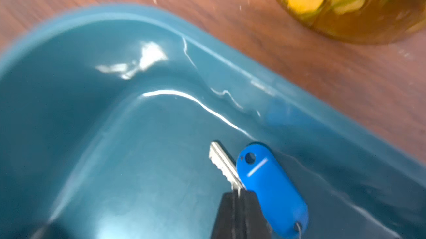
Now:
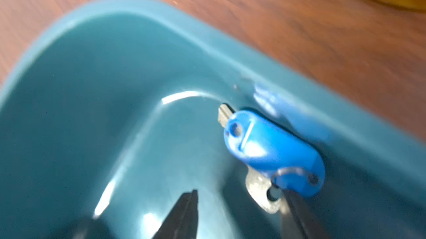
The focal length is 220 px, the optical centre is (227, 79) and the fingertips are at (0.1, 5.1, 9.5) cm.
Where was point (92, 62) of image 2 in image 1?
[77, 60]
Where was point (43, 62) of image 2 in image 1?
[34, 56]
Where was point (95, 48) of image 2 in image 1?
[89, 46]
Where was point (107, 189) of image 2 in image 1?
[67, 190]
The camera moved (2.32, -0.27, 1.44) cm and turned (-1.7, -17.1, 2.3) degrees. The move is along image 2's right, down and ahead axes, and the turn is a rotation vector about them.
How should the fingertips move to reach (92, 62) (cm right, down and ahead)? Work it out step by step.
Match in image 1: (77, 60)
Lens distortion: small
Without the rotation = (77, 60) rotated by (1.7, 17.1, -2.3) degrees = (158, 60)
Shift in x = 158 - 92 = 66 px
Pixels from centre = 158 - 227 = -69 px
Depth = (focal length · move right - pixels from centre · move ahead) / shift = (220 · 2.32 - (-69) · 1.44) / 66 = (510.4 - (-99.36)) / 66 = 609.76 / 66 = 9.2 cm
Right of the camera = (x - centre x) · depth / focal length = (92 - 227) · 9.2 / 220 = -5.6 cm
Down from the camera = (y - centre y) · depth / focal length = (62 - 79) · 9.2 / 220 = -0.7 cm
Offset = (right, down, depth) - fingertips = (-5.6, -0.7, 9.2) - (0.1, 5.1, 9.5) = (-5.7, -5.8, -0.3) cm
Is that point where the fingertips would close? no
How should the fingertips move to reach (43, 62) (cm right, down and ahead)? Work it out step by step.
Match in image 1: (34, 56)
Lens distortion: small
Without the rotation = (34, 56) rotated by (1.7, 17.1, -2.3) degrees = (127, 59)
Shift in x = 127 - 43 = 84 px
Pixels from centre = 127 - 227 = -100 px
Depth = (focal length · move right - pixels from centre · move ahead) / shift = (220 · 2.32 - (-100) · 1.44) / 84 = (510.4 - (-144)) / 84 = 654.4 / 84 = 7.8 cm
Right of the camera = (x - centre x) · depth / focal length = (43 - 227) · 7.8 / 220 = -6.5 cm
Down from the camera = (y - centre y) · depth / focal length = (62 - 79) · 7.8 / 220 = -0.6 cm
Offset = (right, down, depth) - fingertips = (-6.5, -0.6, 7.8) - (0.1, 5.1, 9.5) = (-6.6, -5.7, -1.7) cm
Is that point where the fingertips would close? no
